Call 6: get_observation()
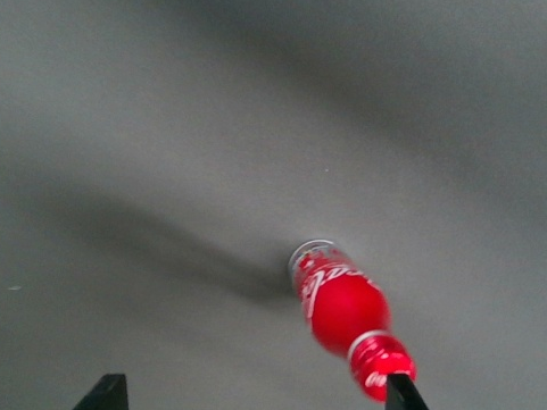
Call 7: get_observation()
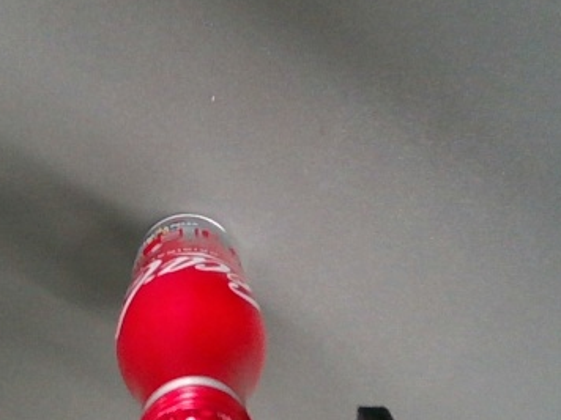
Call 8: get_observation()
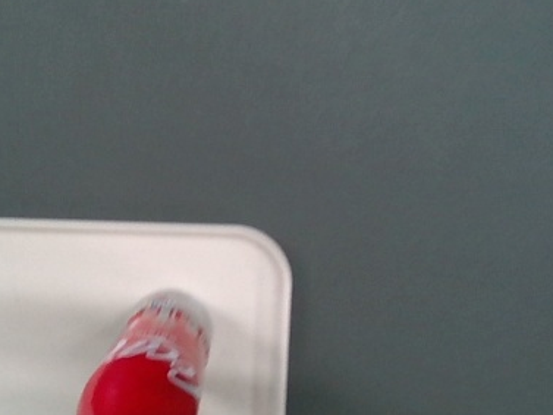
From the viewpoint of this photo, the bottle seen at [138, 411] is 7.9 inches away.
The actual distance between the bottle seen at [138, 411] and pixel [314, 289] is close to 6.3 inches.
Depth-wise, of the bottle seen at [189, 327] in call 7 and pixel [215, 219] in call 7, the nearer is the bottle seen at [189, 327] in call 7.
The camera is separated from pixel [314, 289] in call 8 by 13.5 inches.
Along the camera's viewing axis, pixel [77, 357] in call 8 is 13.1 inches out.
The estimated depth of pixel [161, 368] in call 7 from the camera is 6.1 inches.
